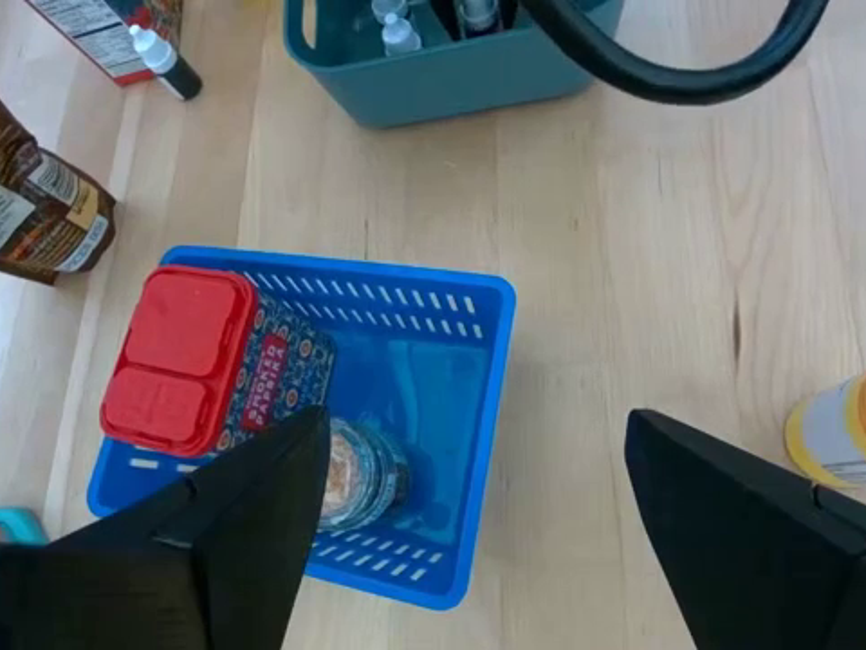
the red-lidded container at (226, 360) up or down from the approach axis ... down
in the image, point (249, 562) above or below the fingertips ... below
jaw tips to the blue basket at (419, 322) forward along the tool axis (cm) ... 14.3
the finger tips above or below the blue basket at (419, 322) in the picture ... below
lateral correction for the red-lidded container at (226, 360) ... left
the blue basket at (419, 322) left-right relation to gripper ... left
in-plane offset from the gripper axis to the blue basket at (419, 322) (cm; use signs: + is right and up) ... [-1.2, -2.8]
